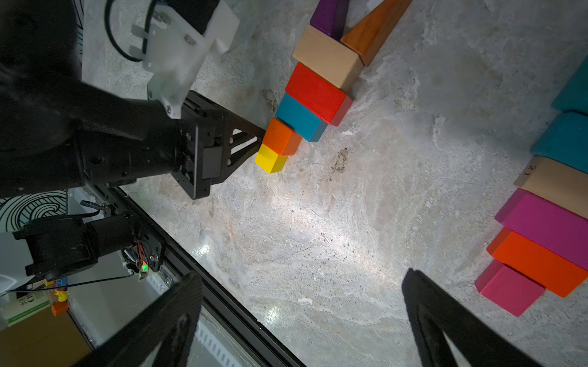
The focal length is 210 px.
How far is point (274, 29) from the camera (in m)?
0.237
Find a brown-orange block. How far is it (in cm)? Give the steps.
Position in the image: (280, 139)
Endpoints: (267, 129), (296, 149)
Size in the image = √((296 - 267)² + (149 - 129)²) = 35 px
Physical size ≈ 3.8 cm
Distance from the camera = focal length × physical size / size in the image = 210 × 3.8 / 35 = 22.8 cm
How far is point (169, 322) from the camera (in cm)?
7.5
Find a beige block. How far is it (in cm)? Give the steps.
Position in the image: (325, 55)
Endpoints: (299, 41), (358, 76)
Size in the image = √((358 - 299)² + (76 - 41)²) = 69 px
Physical size ≈ 6.4 cm
Distance from the camera = focal length × physical size / size in the image = 210 × 6.4 / 69 = 19.5 cm
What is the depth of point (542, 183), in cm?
14.8
